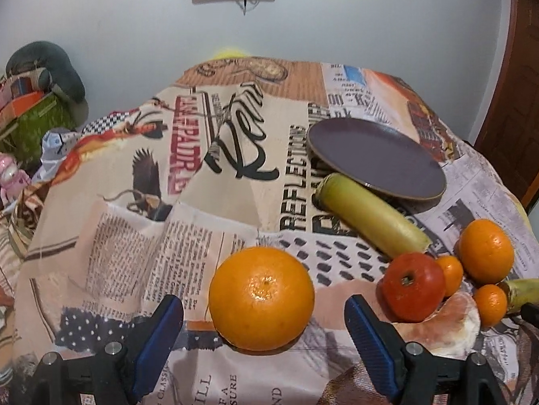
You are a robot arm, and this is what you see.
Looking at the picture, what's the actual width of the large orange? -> 60 mm
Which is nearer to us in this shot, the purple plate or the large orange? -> the large orange
